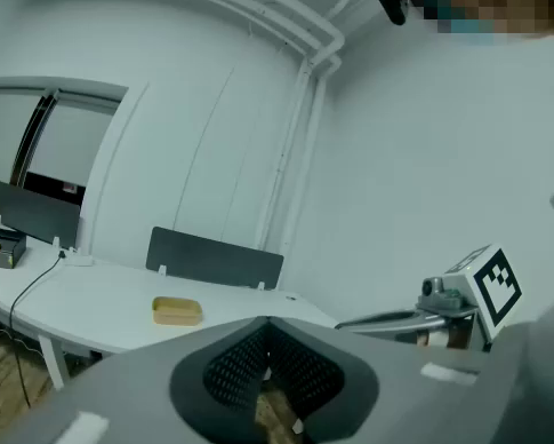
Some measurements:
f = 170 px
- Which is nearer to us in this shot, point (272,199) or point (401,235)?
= point (401,235)
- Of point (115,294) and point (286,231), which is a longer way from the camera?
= point (286,231)
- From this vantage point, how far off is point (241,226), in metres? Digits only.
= 1.130
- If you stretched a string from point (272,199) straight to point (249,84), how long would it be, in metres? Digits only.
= 0.934
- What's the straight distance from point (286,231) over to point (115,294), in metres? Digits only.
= 1.024
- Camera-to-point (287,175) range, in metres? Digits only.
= 1.294
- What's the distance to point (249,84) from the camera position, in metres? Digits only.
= 1.131
